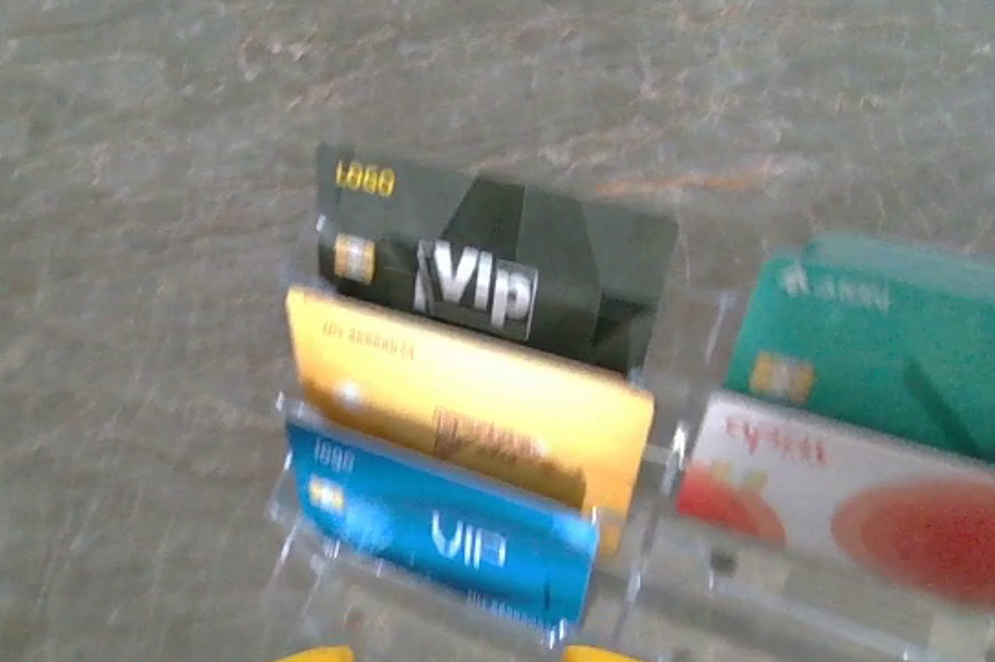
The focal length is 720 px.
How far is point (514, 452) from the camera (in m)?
0.170
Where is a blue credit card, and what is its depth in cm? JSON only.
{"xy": [492, 542], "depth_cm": 17.9}
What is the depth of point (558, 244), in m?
0.153
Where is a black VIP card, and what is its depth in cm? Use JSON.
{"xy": [525, 264], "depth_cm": 15.8}
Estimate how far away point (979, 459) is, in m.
0.128
